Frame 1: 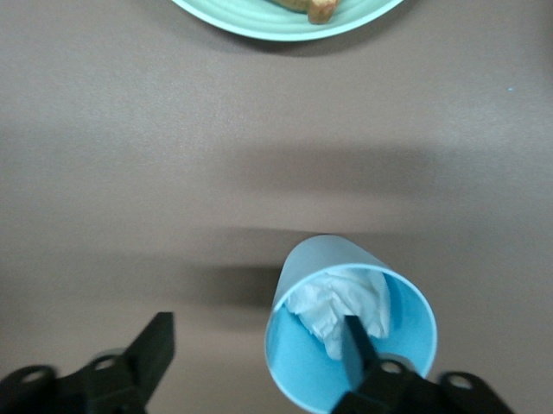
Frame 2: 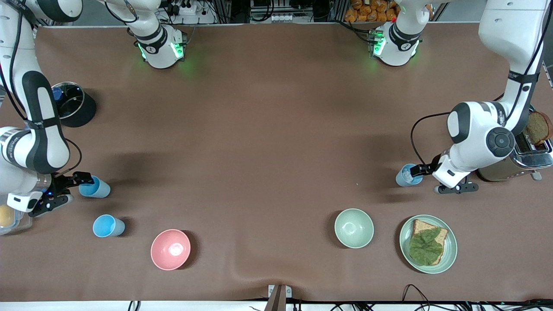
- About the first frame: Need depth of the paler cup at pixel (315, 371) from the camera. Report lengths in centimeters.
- 17.6 cm
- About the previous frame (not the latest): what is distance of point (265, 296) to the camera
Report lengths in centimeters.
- 23.1 cm
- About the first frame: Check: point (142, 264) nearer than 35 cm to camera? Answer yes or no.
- Yes
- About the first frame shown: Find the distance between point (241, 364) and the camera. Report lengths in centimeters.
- 24.1 cm
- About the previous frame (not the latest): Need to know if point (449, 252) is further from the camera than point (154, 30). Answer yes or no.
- Yes
